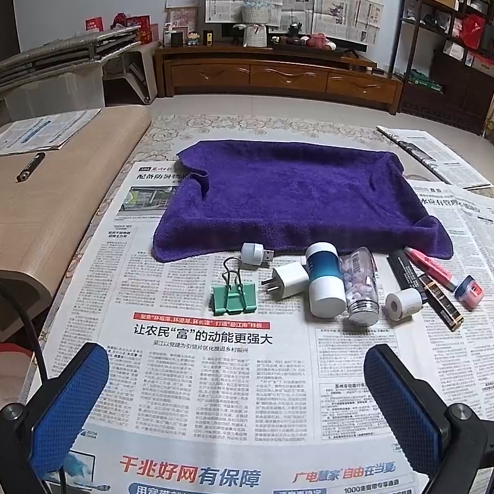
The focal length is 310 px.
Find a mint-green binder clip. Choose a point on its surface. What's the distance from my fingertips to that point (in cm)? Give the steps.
Where the fingertips would meet: pixel (236, 339), depth ~ 13.1 cm
Mint-green binder clip: pixel (235, 298), depth ~ 29.7 cm
Ahead = object depth - fingertip depth = 29.7 - 13.1 = 16.6 cm
Right of the fingertips ~ -0.1 cm
Down from the fingertips ~ 0.3 cm
Distance = sqrt(ahead**2 + right**2 + down**2) = sqrt(16.6**2 + (-0.1)**2 + 0.3**2) = 16.6 cm
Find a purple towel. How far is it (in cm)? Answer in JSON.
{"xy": [287, 197], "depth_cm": 42.4}
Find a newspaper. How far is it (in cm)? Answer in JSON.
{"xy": [436, 156], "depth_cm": 58.7}
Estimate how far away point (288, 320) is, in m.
0.29
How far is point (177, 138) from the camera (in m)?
0.57
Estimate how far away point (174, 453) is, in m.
0.20
